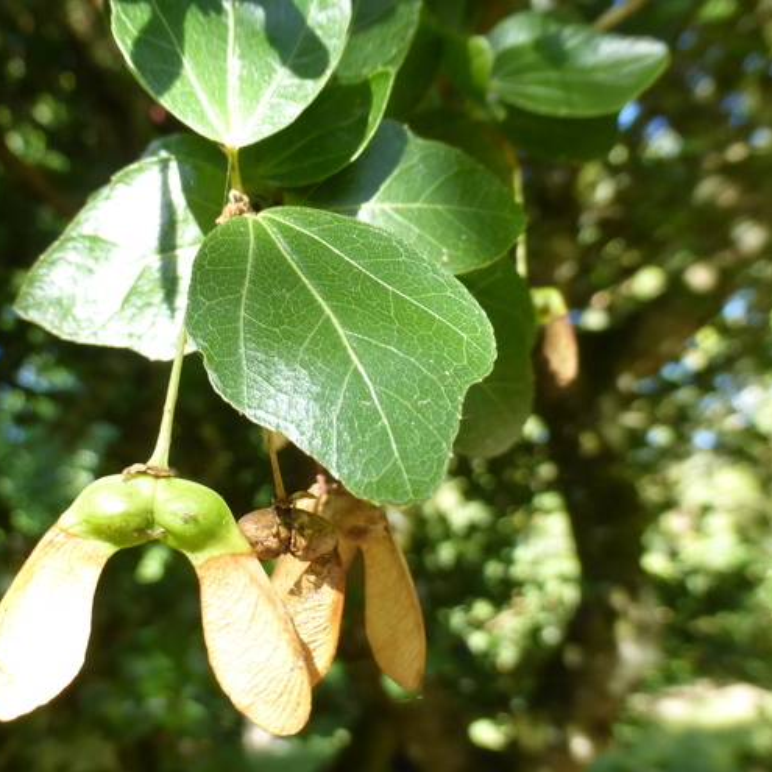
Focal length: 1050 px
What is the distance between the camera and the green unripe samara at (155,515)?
12.9 cm
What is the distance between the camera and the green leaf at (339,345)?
12.6 cm
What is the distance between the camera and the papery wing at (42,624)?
12.6 cm
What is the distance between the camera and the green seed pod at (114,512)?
12.9 cm
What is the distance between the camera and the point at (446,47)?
18.8 cm
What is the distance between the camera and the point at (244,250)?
13.1 cm
